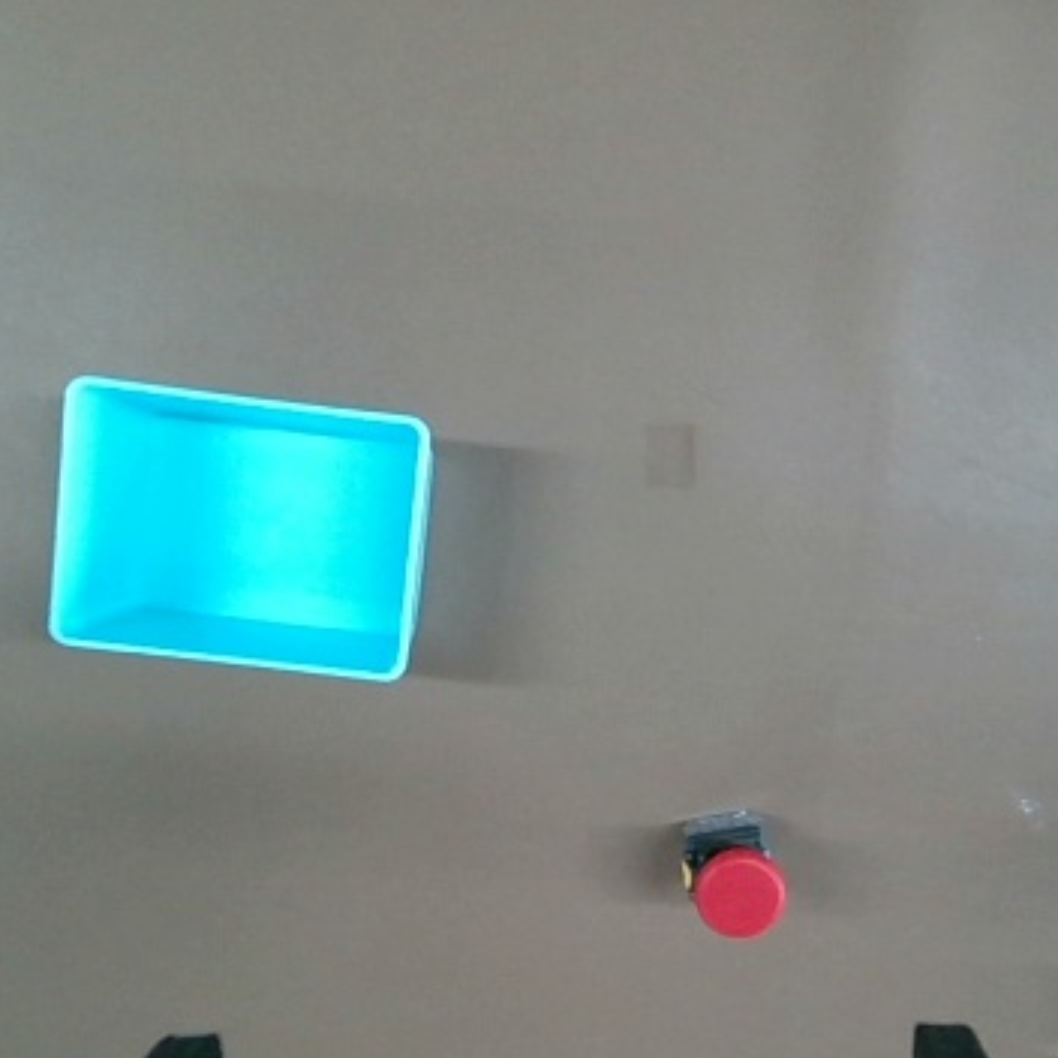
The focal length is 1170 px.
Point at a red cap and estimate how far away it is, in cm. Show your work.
Position in the image: (737, 888)
Edge pixels: (692, 892), (785, 892)
Span in the image = 785 - 692 = 93 px
Physical span ≈ 4.0 cm
Depth = focal length * physical span / span in the image = 1170 * 4.0 / 93 = 50.3 cm
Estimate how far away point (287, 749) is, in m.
0.551
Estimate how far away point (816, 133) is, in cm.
53.2
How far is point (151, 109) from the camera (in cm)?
51.4
